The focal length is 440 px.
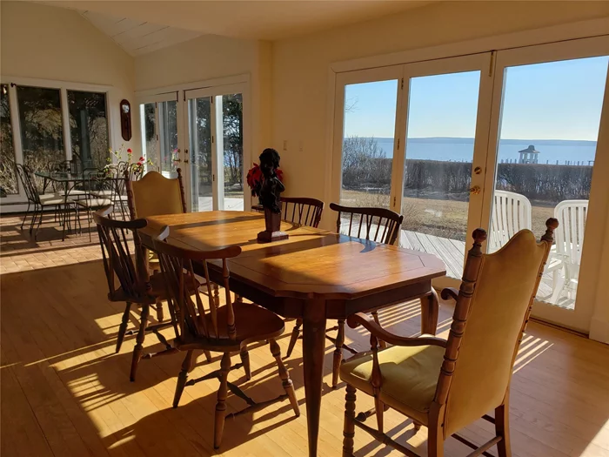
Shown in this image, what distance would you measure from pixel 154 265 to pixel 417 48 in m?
2.78

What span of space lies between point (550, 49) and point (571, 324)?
1897 mm

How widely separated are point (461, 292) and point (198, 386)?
1.62m

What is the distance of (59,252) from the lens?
4.96m

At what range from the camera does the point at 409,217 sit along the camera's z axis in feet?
13.2

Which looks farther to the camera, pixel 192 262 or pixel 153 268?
pixel 153 268

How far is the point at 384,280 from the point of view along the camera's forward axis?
1672mm

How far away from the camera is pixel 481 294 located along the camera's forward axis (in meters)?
1.22

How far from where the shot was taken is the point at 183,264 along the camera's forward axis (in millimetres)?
1849

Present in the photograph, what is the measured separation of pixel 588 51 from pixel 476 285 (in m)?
2.46

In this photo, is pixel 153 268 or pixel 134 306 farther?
pixel 134 306

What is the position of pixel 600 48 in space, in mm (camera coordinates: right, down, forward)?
(1860, -1131, 2738)

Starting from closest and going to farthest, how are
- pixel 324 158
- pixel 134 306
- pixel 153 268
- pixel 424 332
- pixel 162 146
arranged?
pixel 424 332 < pixel 153 268 < pixel 134 306 < pixel 324 158 < pixel 162 146

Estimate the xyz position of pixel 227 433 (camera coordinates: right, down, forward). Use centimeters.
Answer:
(-34, 91, 193)

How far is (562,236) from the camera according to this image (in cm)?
311

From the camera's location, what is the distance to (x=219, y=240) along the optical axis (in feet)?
7.50

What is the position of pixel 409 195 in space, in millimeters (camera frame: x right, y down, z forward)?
(959, -302, 3988)

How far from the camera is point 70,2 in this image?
3.70 m

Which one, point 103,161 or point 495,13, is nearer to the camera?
point 495,13

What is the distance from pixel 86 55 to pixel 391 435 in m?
8.01

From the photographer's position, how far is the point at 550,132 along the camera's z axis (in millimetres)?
3068

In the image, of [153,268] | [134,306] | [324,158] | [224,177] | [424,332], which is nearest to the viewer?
[424,332]

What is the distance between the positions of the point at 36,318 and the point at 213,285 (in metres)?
1.35
